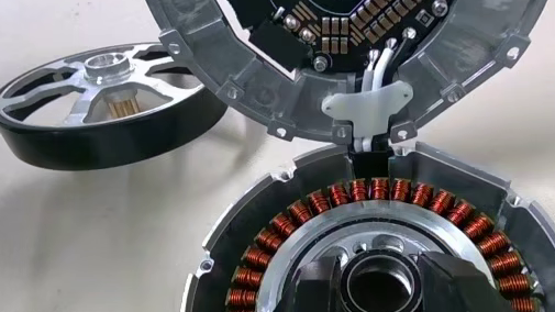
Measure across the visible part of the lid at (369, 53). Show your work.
Real size ≈ 8.1 cm
Endpoints: (171, 53), (523, 53)
Size in pixels = 523 − 171 = 352 px
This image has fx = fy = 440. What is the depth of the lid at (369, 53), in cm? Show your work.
Distance = focal length × real size / size in pixels = 440 × 8.1 / 352 = 10.1 cm
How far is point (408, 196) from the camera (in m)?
0.12
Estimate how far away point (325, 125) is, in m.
0.12
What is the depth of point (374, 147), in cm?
12.1
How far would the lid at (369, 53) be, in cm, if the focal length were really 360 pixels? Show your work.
Distance = focal length × real size / size in pixels = 360 × 8.1 / 352 = 8.3 cm
